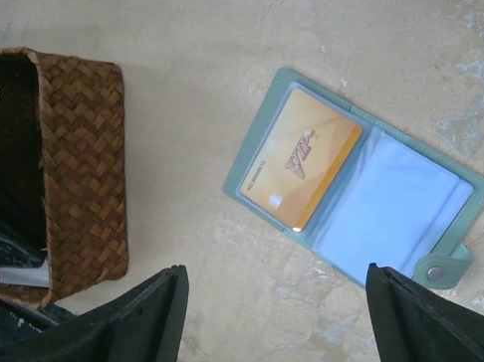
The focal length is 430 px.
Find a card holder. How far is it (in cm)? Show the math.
Location: (391, 201)
Endpoints: (248, 133), (472, 258)
Span in the image = √((472 - 248)² + (258 - 133)²) = 257 px
Physical span ≈ 17.3 cm
Distance = focal length × physical span / span in the image = 430 × 17.3 / 257 = 28.9 cm
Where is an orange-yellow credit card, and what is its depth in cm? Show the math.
Location: (312, 137)
Endpoints: (266, 210), (330, 106)
Span in the image = √((330 - 266)² + (210 - 106)²) = 122 px
Physical span ≈ 8.6 cm
Distance = focal length × physical span / span in the image = 430 × 8.6 / 122 = 30.3 cm
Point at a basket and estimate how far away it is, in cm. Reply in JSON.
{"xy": [60, 102], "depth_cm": 30.8}
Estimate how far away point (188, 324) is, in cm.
36.6
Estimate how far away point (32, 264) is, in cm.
31.9
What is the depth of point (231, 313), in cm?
34.7
